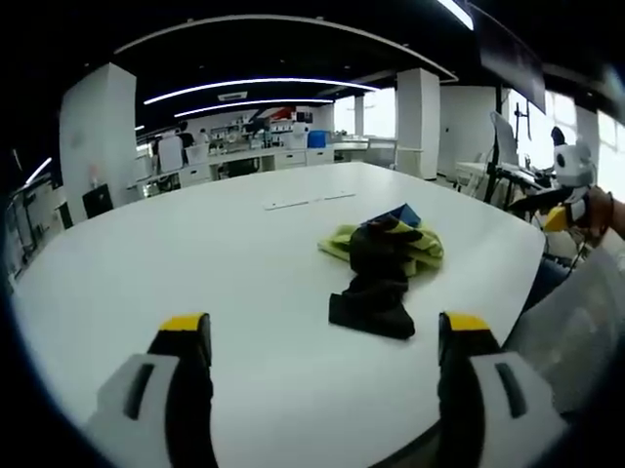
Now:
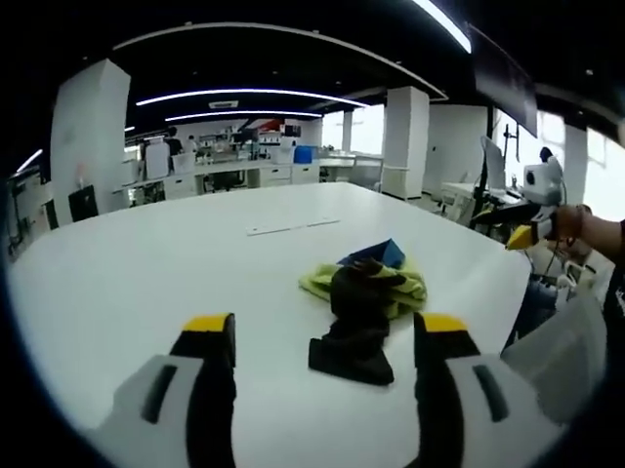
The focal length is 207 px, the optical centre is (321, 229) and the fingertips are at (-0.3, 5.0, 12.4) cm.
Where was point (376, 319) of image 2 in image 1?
[394, 273]
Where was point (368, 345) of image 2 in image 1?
[387, 297]
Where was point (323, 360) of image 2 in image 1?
[343, 314]
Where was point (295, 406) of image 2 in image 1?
[314, 361]
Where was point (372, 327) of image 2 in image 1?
[389, 278]
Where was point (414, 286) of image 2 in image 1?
[430, 242]
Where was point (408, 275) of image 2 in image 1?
[424, 232]
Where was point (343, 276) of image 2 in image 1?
[361, 233]
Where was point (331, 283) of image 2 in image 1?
[350, 241]
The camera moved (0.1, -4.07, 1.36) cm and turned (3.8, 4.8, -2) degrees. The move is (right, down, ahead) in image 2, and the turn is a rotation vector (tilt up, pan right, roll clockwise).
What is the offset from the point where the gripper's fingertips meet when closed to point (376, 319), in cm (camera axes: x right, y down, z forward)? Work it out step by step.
Same point in image 1: (394, 273)
Lens distortion: too large to triangulate
Depth ~ 25.7 cm
Right of the camera ~ 7.5 cm
Down from the camera ~ 12.3 cm
From the fingertips = (right, down, depth) - fingertips = (7.5, 12.3, 25.7) - (-0.3, 5.0, 12.4) = (7.8, 7.3, 13.3) cm
Between the fingers? no
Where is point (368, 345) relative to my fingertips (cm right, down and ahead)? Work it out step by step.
Same point in image 1: (387, 297)
Lens distortion: too large to triangulate
Depth ~ 21.9 cm
Right of the camera ~ 5.7 cm
Down from the camera ~ 14.2 cm
From the fingertips = (right, down, depth) - fingertips = (5.7, 14.2, 21.9) - (-0.3, 5.0, 12.4) = (6.0, 9.2, 9.5) cm
Between the fingers? no
